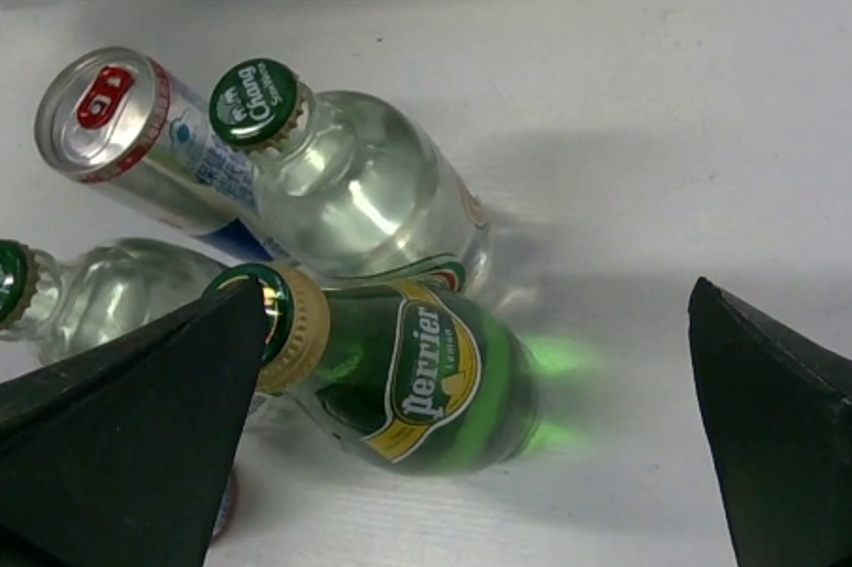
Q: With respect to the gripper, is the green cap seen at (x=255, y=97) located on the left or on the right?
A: left
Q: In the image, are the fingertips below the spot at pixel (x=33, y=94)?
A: yes
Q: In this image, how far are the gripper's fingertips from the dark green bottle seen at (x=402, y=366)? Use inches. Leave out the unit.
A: 2.4
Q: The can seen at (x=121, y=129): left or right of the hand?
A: left
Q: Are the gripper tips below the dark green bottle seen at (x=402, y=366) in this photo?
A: no
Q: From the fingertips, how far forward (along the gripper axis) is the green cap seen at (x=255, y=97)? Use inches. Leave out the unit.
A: 2.8
